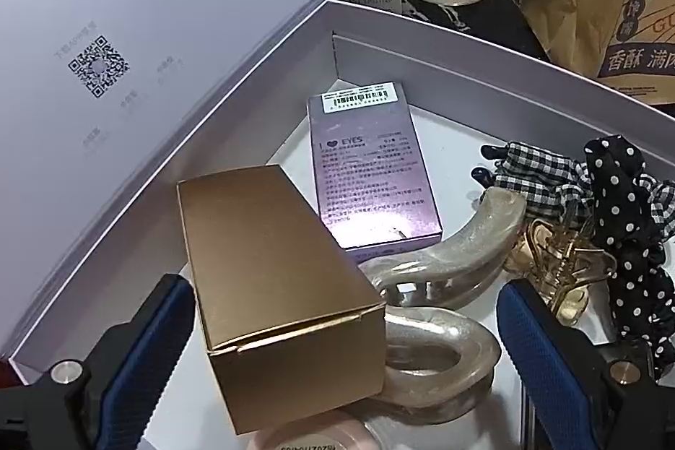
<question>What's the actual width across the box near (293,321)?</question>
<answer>around 1.7 in</answer>
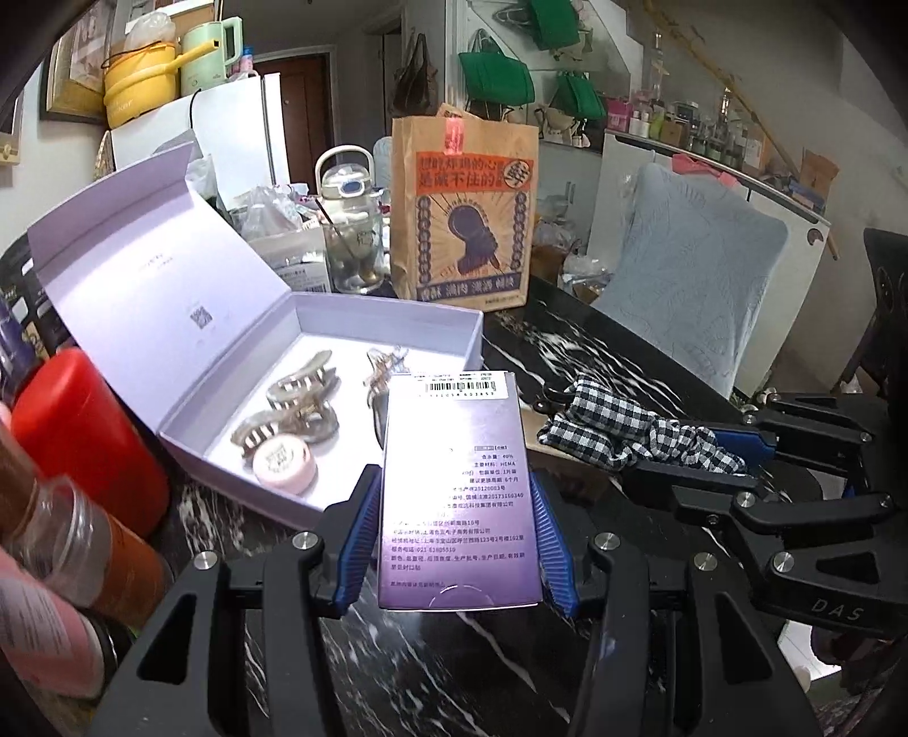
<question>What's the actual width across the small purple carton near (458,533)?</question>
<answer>around 1.9 in</answer>
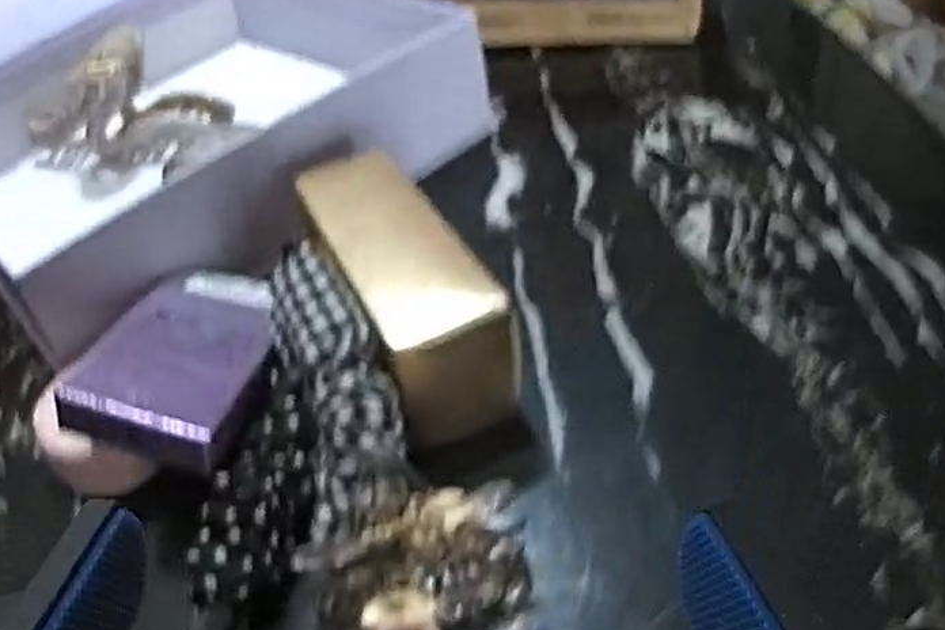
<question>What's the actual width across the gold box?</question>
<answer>around 1.4 in</answer>
